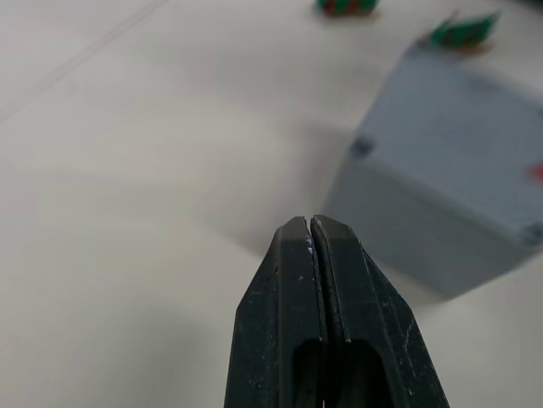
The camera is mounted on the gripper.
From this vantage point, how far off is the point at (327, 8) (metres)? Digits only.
0.254
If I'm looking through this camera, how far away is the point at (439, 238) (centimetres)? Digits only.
13.0
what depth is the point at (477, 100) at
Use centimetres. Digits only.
14.4
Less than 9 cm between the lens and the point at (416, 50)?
no
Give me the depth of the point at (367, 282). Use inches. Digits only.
2.6
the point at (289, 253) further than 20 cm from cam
no
